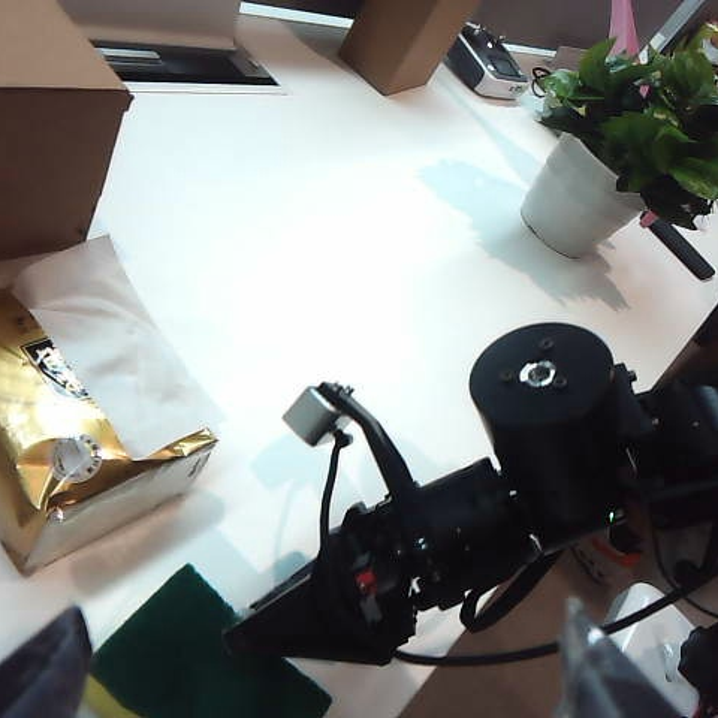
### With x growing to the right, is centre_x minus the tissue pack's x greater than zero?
Yes.

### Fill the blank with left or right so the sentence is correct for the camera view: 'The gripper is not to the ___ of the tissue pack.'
Left.

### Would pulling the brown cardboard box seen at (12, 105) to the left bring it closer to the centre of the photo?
No.

